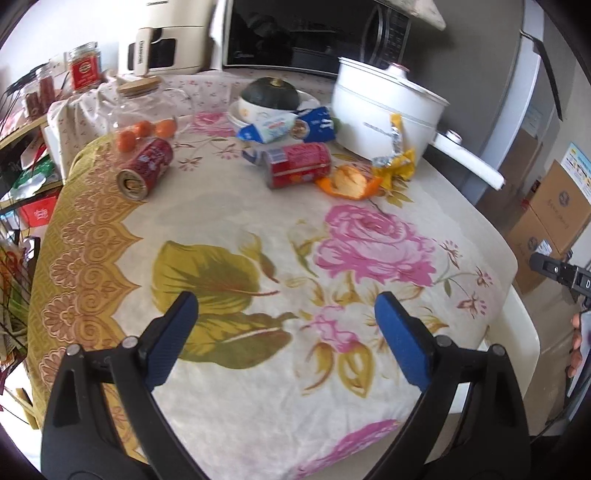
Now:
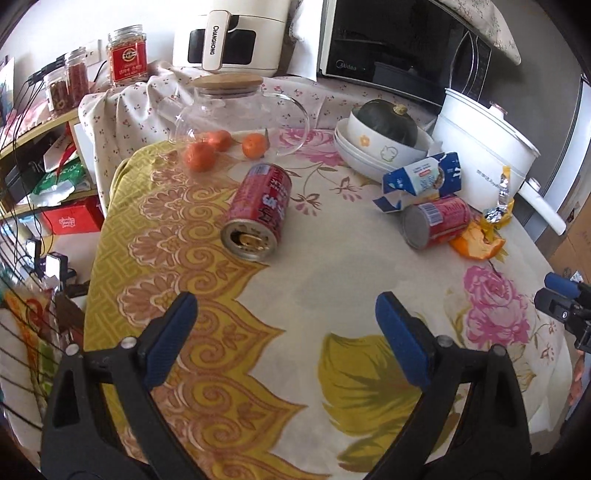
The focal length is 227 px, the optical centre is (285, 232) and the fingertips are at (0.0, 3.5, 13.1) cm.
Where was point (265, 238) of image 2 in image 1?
[139, 181]
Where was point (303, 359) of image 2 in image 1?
[147, 255]
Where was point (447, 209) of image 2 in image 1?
[295, 150]
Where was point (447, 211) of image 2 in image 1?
[293, 152]
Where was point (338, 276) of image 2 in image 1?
[190, 206]
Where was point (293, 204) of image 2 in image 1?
[178, 164]
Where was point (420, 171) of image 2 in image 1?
[272, 124]
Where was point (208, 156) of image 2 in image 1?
[130, 141]
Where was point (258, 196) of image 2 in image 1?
[137, 156]
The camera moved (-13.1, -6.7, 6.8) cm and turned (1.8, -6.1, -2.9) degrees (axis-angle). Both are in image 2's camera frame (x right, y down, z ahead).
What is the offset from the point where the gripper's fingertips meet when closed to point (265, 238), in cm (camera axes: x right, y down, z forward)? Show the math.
Match in image 1: (139, 181)
Lens distortion: too large to triangulate
Estimated depth: about 17.7 cm
Right of the camera = (x - centre x) * depth / focal length = (265 - 285) * 17.7 / 227 = -1.6 cm
Down from the camera = (y - centre y) * depth / focal length = (238 - 232) * 17.7 / 227 = 0.5 cm
From the fingertips = (right, down, depth) - fingertips = (-1.6, 0.5, 17.7) - (0.0, 3.5, 13.1) = (-1.6, -3.0, 4.6) cm
If I closed now, would that point be between the fingertips? no
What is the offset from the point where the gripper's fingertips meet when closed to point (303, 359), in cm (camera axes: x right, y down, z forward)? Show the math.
Match in image 1: (147, 255)
Lens distortion: too large to triangulate
Estimated depth: about 14.3 cm
Right of the camera: about 1.3 cm
Down from the camera: about 9.1 cm
From the fingertips = (right, down, depth) - fingertips = (1.3, 9.1, 14.3) - (0.0, 3.5, 13.1) = (1.3, 5.6, 1.2) cm
If I closed now, would that point be between the fingertips? no
